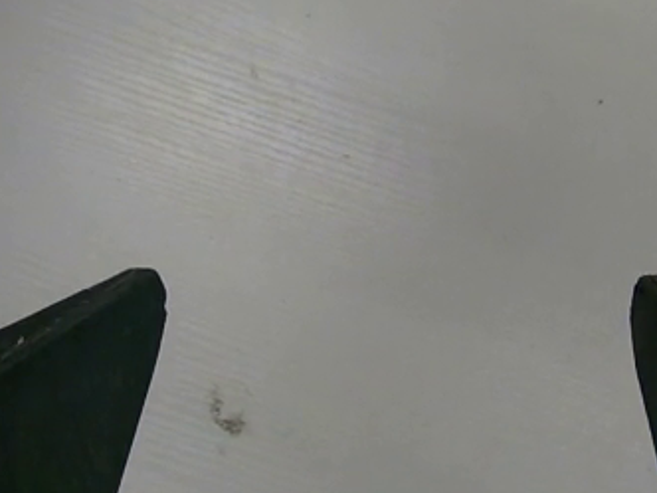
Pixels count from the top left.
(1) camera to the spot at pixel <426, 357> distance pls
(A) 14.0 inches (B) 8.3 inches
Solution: (A) 14.0 inches
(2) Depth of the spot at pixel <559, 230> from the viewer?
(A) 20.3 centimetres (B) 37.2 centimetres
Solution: (B) 37.2 centimetres
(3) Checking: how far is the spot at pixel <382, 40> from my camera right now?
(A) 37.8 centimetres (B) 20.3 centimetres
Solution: (A) 37.8 centimetres
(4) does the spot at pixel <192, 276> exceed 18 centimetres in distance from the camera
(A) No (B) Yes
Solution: (B) Yes
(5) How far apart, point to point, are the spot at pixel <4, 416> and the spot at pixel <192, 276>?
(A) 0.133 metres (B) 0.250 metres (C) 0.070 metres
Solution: (B) 0.250 metres
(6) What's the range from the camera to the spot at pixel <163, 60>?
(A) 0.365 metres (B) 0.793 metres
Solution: (A) 0.365 metres
